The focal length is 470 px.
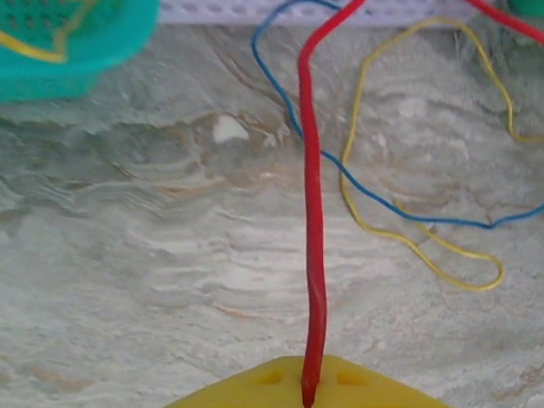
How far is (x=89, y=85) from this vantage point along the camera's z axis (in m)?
0.269

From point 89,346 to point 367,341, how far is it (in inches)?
6.31

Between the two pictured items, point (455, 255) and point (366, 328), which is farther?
point (455, 255)

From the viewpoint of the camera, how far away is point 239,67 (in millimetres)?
306

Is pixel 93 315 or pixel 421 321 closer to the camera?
pixel 93 315

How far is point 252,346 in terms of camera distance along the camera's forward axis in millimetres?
271

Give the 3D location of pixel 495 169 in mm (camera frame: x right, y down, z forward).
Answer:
(164, -25, 332)

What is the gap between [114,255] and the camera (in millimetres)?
266

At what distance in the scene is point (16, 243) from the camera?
0.257 metres

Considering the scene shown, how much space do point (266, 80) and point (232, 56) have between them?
2.7 cm

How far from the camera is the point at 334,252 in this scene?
293mm

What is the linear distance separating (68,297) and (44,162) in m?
0.077

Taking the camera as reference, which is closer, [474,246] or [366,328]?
[366,328]

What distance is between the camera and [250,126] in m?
0.299

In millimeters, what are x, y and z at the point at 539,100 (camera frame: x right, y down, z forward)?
(211, -82, 354)

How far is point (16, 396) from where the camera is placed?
242 millimetres

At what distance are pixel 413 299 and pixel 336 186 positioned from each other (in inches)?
3.50

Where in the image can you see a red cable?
[311, 219]
